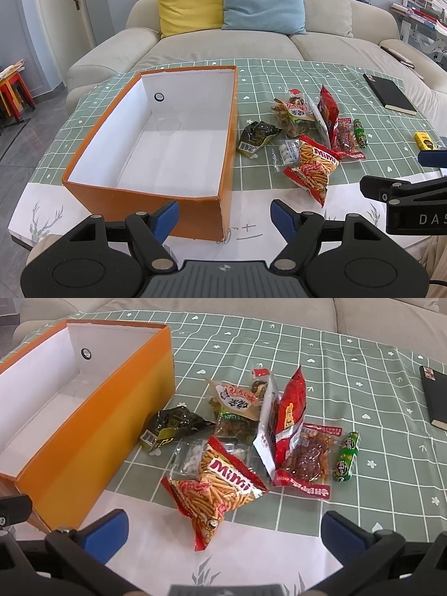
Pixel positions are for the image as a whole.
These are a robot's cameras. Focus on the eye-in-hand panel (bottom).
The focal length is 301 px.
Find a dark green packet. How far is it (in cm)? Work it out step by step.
Location: (170, 426)
Endpoints: (140, 437), (197, 414)
Size in the image = sqrt((197 - 140)^2 + (437 - 414)^2) = 61 px
Physical size: about 8.3 cm
Distance from the camera = focal length * physical size / size in the image = 301 * 8.3 / 61 = 41.0 cm
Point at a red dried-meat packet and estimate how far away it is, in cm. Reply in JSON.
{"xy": [308, 458], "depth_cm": 36.3}
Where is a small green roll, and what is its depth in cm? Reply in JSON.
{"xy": [348, 457], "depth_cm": 35.6}
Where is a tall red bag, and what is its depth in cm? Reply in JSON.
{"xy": [290, 408], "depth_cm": 34.2}
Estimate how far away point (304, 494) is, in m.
0.341
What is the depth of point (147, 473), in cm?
36.1
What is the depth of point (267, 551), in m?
0.292
